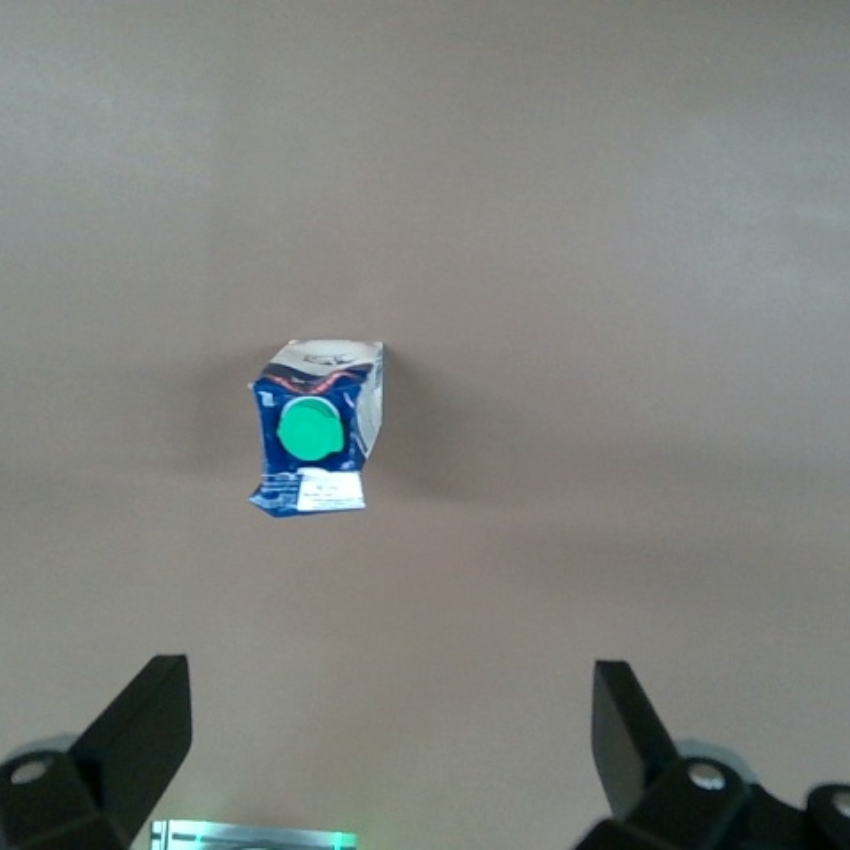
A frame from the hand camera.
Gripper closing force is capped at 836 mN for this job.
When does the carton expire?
Can't tell from the photo
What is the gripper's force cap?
The closing force is capped at 836 mN.
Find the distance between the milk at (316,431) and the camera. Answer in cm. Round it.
34
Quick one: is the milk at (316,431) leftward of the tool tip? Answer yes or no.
Yes
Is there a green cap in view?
Yes, there is
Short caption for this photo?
Carton on a plain surface below a gripper
